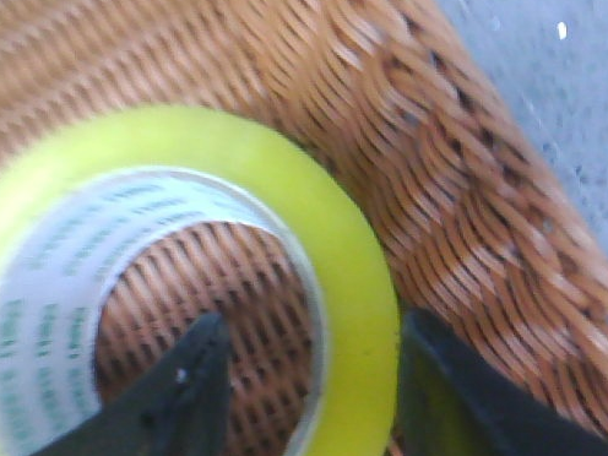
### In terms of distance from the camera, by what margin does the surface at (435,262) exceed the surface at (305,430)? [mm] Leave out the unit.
40

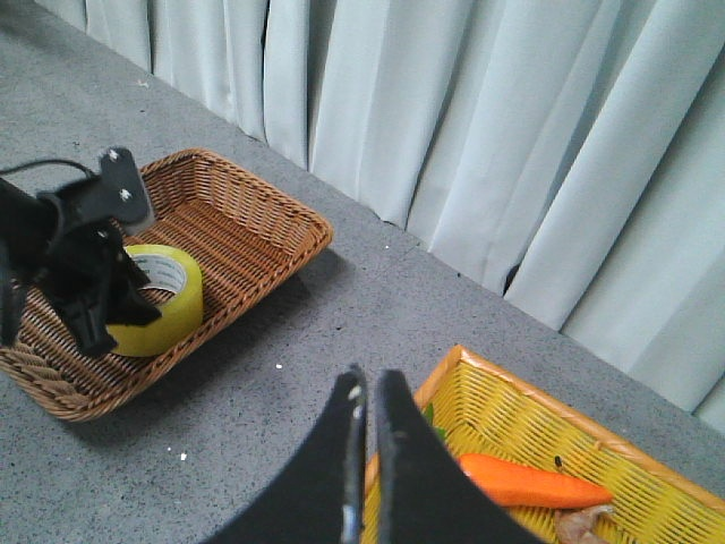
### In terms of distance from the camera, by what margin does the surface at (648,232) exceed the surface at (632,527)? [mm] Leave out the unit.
87

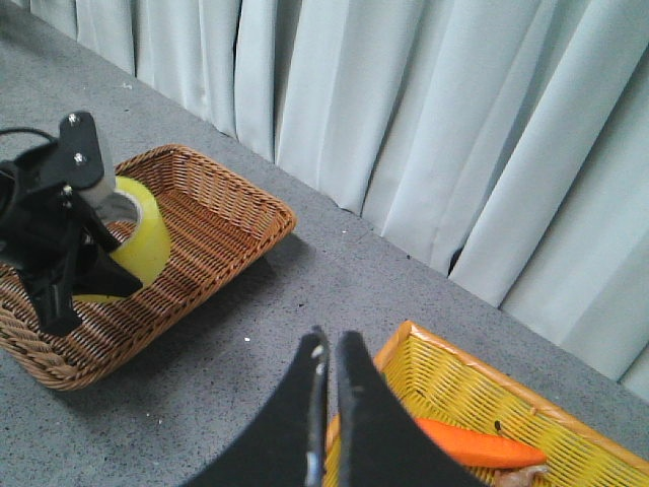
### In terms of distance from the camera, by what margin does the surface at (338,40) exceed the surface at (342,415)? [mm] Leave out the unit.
542

